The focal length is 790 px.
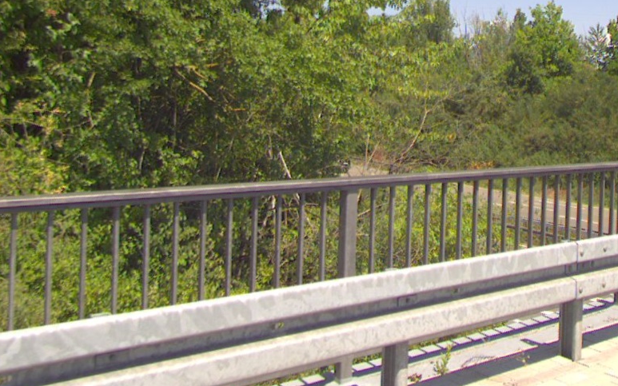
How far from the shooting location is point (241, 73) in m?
8.04

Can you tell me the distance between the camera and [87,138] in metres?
8.37

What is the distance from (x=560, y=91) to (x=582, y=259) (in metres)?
36.5

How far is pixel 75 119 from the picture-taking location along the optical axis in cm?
836

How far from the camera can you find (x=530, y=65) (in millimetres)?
76810

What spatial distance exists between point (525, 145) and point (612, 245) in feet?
106

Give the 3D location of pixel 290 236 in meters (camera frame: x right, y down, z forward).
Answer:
(-0.25, 0.61, 12.25)

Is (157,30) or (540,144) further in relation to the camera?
(540,144)

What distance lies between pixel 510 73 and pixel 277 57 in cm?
7088

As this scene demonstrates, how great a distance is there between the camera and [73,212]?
29.3 feet

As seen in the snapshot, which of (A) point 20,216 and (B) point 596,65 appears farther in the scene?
(B) point 596,65

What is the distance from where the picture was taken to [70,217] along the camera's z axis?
27.2 feet

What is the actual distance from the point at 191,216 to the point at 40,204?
2576 millimetres

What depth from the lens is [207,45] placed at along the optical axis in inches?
349

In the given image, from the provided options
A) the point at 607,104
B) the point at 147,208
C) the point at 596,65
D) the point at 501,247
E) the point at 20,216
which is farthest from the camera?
the point at 596,65

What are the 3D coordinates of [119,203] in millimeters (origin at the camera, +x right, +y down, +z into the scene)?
(-2125, 90, 9362)

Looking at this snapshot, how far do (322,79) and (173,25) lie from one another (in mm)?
1682

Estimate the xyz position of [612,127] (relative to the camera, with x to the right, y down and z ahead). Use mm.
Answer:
(25768, -5208, 65009)

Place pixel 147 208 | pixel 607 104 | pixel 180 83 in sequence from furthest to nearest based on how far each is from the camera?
1. pixel 607 104
2. pixel 180 83
3. pixel 147 208

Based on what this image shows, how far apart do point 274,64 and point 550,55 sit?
73.8 metres

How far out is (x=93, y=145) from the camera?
8310 millimetres

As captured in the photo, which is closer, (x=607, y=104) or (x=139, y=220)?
(x=139, y=220)

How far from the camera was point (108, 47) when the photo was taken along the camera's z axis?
26.1ft
